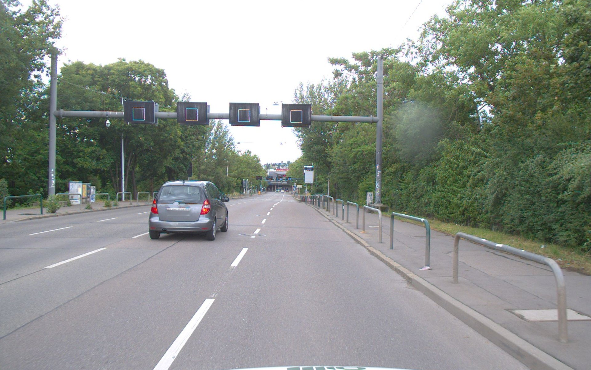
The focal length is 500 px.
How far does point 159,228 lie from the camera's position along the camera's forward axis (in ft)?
40.3

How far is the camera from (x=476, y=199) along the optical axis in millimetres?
18513

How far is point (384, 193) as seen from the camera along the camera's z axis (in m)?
36.6

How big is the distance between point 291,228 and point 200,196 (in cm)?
650

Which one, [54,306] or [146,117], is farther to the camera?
[146,117]

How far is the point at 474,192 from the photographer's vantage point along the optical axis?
1777 centimetres

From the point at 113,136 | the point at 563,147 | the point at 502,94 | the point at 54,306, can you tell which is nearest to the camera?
the point at 54,306

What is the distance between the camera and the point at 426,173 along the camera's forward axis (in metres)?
23.2

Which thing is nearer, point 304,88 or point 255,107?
point 255,107

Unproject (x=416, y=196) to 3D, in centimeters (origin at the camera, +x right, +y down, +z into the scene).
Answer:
(614, 73, 2630)

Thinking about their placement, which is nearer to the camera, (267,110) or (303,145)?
(267,110)

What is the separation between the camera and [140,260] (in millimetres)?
9955

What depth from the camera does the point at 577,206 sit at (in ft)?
38.4

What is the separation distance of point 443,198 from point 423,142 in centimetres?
577

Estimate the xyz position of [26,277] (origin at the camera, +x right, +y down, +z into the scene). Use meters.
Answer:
(-4.42, 1.46, 8.01)

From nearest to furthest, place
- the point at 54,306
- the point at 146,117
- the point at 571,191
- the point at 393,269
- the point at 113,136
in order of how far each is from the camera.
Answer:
1. the point at 54,306
2. the point at 393,269
3. the point at 571,191
4. the point at 146,117
5. the point at 113,136

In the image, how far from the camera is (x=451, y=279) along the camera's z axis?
26.2 feet

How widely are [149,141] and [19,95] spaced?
14483mm

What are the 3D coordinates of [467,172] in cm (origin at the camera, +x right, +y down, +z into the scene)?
(618, -34, 1842)

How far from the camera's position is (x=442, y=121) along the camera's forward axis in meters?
27.4

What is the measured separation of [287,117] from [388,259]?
20.5m

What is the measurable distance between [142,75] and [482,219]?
33.9 metres

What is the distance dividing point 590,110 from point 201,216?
1075 centimetres
